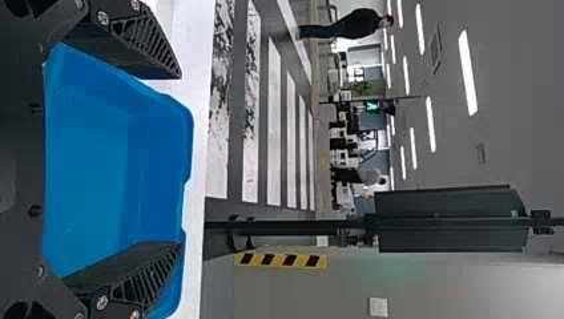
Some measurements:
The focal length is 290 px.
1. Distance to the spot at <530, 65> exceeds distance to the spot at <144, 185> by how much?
225.2 cm
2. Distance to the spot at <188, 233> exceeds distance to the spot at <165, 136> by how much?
10.8 cm
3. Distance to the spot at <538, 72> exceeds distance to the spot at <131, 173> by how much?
215.1 cm
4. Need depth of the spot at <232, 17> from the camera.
270.1 cm
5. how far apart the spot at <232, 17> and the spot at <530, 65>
285.4 cm
